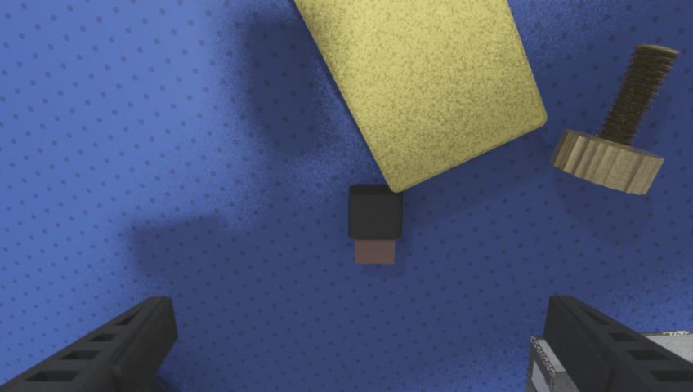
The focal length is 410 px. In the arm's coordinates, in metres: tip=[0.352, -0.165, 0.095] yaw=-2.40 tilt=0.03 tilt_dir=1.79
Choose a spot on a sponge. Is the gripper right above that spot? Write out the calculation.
Sponge: at (427, 78)
Spot straight below the gripper: (359, 183)
Error right in the picture ~ 0.027 m
Error up in the picture ~ 0.051 m
Picture right, in the arm's axes = (cos(yaw), sin(yaw)) = (cos(-2.40), sin(-2.40)) = (-0.737, -0.675)
Picture up, in the arm's axes = (-sin(yaw), cos(yaw)) = (0.675, -0.737)
Move = error right * picture right + error up * picture up = 0.027 * (-0.737, -0.675) + 0.051 * (0.675, -0.737) = (0.015, -0.056) m
Goal = tip + move = (0.352, -0.165) + (0.015, -0.056) = (0.367, -0.221) m
Distance to move = sqrt(0.015**2 + (-0.056)**2) = 0.058 m
Lined up (within 0.02 m)? 0.058 >= 0.02, so no
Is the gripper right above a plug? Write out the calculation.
Plug: at (374, 222)
Spot straight below the gripper: (359, 183)
Error right in the picture ~ 0.008 m
Error up in the picture ~ -0.014 m
Picture right, in the arm's axes = (cos(yaw), sin(yaw)) = (cos(-2.40), sin(-2.40)) = (-0.737, -0.675)
Picture up, in the arm's axes = (-sin(yaw), cos(yaw)) = (0.675, -0.737)
Move = error right * picture right + error up * picture up = 0.008 * (-0.737, -0.675) + (-0.014) * (0.675, -0.737) = (-0.015, 0.005) m
Goal = tip + move = (0.352, -0.165) + (-0.015, 0.005) = (0.337, -0.160) m
Distance to move = sqrt((-0.015)**2 + 0.005**2) = 0.016 m
Lined up (within 0.02 m)? 0.016 < 0.02, so yes
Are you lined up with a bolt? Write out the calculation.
Bolt: at (619, 128)
Spot straight below the gripper: (359, 183)
Error right in the picture ~ 0.104 m
Error up in the picture ~ 0.032 m
Picture right, in the arm's axes = (cos(yaw), sin(yaw)) = (cos(-2.40), sin(-2.40)) = (-0.737, -0.675)
Picture up, in the arm's axes = (-sin(yaw), cos(yaw)) = (0.675, -0.737)
Move = error right * picture right + error up * picture up = 0.104 * (-0.737, -0.675) + 0.032 * (0.675, -0.737) = (-0.055, -0.094) m
Goal = tip + move = (0.352, -0.165) + (-0.055, -0.094) = (0.297, -0.259) m
Distance to move = sqrt((-0.055)**2 + (-0.094)**2) = 0.109 m
Lined up (within 0.02 m)? 0.109 >= 0.02, so no
